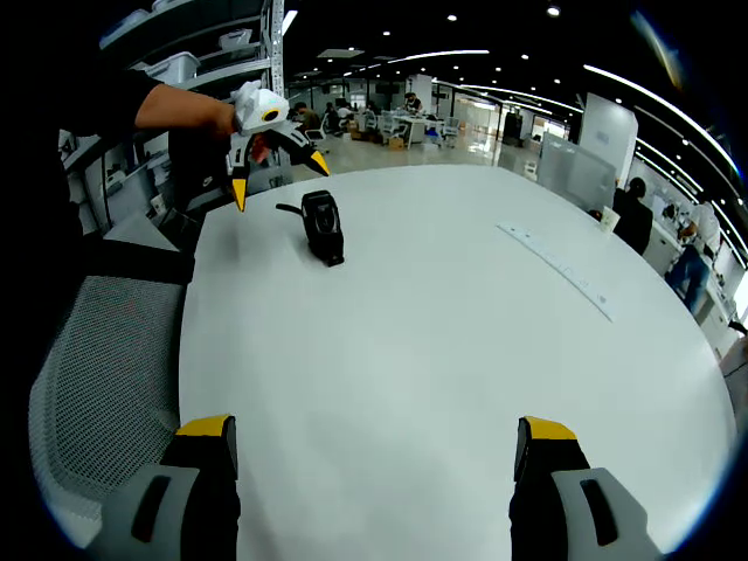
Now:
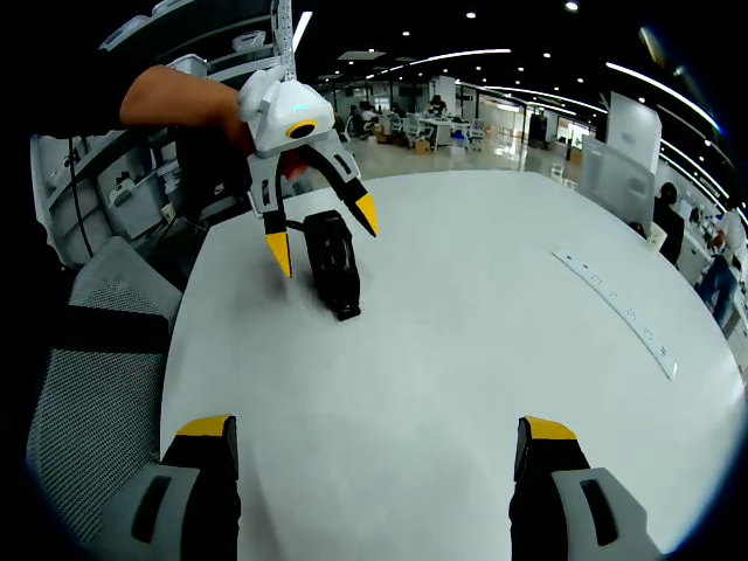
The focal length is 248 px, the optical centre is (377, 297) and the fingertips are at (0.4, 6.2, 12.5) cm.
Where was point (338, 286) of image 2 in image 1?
[328, 242]
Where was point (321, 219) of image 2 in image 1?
[314, 195]
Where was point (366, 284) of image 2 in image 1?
[348, 245]
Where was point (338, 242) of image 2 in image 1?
[329, 210]
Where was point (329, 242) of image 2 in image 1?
[323, 209]
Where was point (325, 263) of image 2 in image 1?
[319, 225]
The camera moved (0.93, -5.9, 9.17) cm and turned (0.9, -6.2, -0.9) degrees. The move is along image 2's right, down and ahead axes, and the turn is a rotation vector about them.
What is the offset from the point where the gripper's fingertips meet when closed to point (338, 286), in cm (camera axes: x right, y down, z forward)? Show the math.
In image 1: (328, 242)
Lens distortion: small
With the camera's turn undone = (328, 242) rotated by (-0.9, 6.2, 0.9) degrees = (356, 246)
Parallax in y = 246 − 286 = -40 px
Pixels from centre = 246 − 297 = -51 px
Depth = (focal length × move down − pixels from centre × move ahead) / parallax = (248 × (-5.9) − (-51) × 9.17) / (-40) = (-1463.2 − (-467.67)) / (-40) = -995.53 / (-40) = 24.9 cm
Right of the camera = (x − centre x) × depth / focal length = (338 − 377) × 24.9 / 248 = -3.9 cm
Down from the camera = (y − centre y) × depth / focal length = (286 − 297) × 24.9 / 248 = -1.1 cm
From the fingertips = (right, down, depth) − fingertips = (-3.9, -1.1, 24.9) − (0.4, 6.2, 12.5) = (-4.3, -7.3, 12.4) cm
Would closing now pinch that exact spot? no
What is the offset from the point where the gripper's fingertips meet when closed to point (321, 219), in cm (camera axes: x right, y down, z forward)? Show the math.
In image 1: (314, 195)
Lens distortion: too large to triangulate
Depth by eye ≈ 23.0 cm
Right of the camera ≈ -5.4 cm
Down from the camera ≈ -7.7 cm
From the fingertips = (right, down, depth) − fingertips = (-5.4, -7.7, 23.0) − (0.4, 6.2, 12.5) = (-5.8, -13.9, 10.5) cm
Would closing now pinch that exact spot? no
